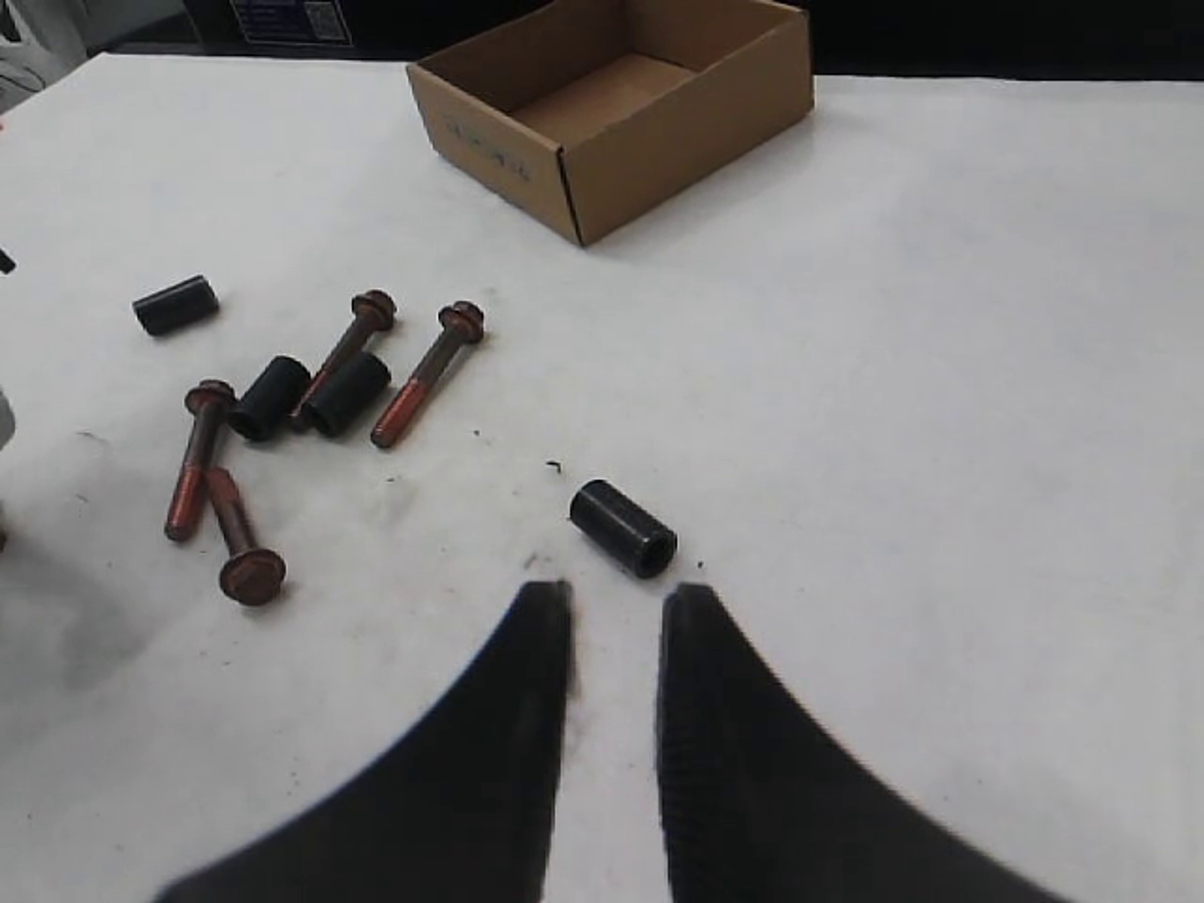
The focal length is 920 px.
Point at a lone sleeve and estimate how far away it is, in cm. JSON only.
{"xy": [625, 527], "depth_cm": 28.3}
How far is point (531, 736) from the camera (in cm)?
8.4
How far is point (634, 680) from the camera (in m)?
0.26
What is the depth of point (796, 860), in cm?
6.5
